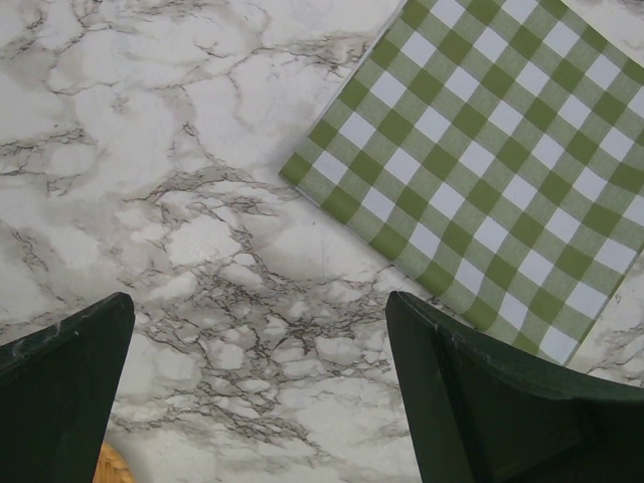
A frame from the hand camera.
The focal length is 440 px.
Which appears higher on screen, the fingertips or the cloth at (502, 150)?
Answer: the cloth at (502, 150)
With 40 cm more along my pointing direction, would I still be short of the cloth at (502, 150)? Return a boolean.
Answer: false
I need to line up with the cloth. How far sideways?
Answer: right: 20.6 cm
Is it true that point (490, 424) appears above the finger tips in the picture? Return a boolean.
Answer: false
